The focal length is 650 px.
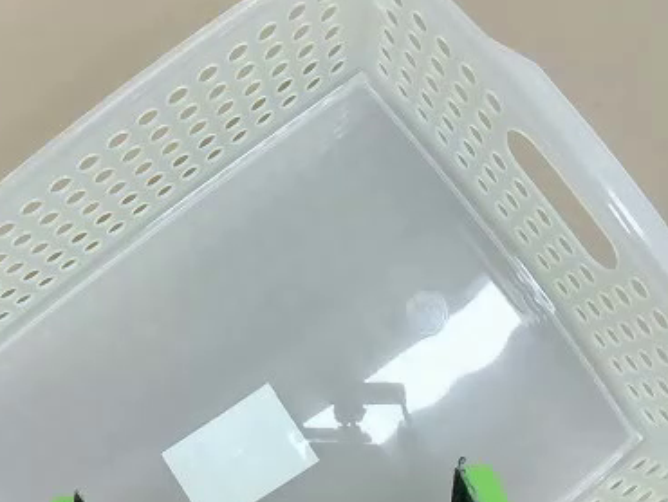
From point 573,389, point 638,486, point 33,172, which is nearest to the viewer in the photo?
point 33,172

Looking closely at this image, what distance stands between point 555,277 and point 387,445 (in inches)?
3.44

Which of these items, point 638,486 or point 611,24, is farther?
point 611,24

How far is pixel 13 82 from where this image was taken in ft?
0.866

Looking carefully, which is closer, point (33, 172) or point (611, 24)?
point (33, 172)

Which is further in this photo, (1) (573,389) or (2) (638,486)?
(1) (573,389)

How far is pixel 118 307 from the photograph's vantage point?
0.247 m

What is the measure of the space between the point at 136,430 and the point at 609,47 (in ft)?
0.841

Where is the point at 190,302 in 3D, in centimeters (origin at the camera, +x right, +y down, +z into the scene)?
(-5.5, 2.0, 24.7)

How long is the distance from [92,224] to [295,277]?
7.8 centimetres

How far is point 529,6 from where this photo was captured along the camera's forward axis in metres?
0.269

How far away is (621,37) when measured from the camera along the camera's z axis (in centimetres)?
26.6

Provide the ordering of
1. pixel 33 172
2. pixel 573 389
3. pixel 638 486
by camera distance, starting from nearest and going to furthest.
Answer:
pixel 33 172 < pixel 638 486 < pixel 573 389

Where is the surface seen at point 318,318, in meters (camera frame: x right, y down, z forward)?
(-0.006, 0.025, 0.245)

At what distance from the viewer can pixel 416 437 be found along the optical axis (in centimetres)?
23.5

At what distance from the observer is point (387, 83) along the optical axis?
0.257 metres

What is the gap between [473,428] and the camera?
0.773 feet

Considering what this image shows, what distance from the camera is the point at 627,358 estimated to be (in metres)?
0.215

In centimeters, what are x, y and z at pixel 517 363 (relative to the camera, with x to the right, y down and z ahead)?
(7.0, 4.2, 24.0)

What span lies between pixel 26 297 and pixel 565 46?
0.248 m

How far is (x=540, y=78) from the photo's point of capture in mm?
185

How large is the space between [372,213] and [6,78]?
0.175 metres

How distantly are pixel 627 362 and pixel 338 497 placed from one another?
4.60 inches
